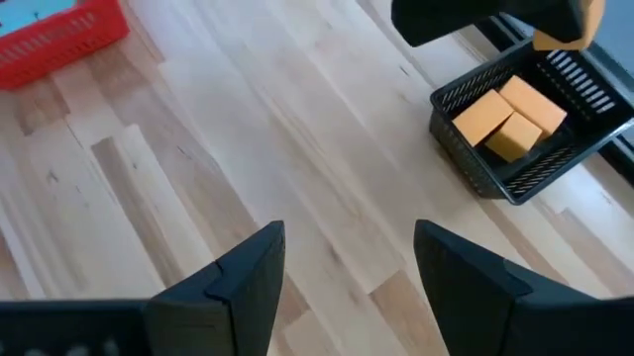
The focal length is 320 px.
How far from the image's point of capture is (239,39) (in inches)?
13.30

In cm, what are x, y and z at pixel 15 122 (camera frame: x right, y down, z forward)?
(-28.4, -5.3, 29.3)

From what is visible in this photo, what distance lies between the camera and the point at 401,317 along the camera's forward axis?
266 mm

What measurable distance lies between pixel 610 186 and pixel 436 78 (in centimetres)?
20.1

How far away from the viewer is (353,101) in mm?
324

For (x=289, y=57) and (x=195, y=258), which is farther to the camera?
(x=289, y=57)

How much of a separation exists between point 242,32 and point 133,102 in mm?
131

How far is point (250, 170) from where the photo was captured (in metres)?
0.29

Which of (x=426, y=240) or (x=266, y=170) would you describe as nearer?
(x=426, y=240)

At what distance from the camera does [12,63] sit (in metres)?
0.28

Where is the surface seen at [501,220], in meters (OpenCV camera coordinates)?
(0.165, 0.038, 0.298)

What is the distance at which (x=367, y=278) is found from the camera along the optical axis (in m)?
0.27

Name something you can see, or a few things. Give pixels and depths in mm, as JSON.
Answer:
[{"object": "bin", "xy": [525, 168], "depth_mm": 309}]

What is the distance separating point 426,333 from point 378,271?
6.2 centimetres

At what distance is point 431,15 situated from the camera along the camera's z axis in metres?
0.16

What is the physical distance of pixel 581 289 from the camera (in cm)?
28.3

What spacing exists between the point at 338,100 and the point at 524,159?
0.631ft

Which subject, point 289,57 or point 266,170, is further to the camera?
point 289,57
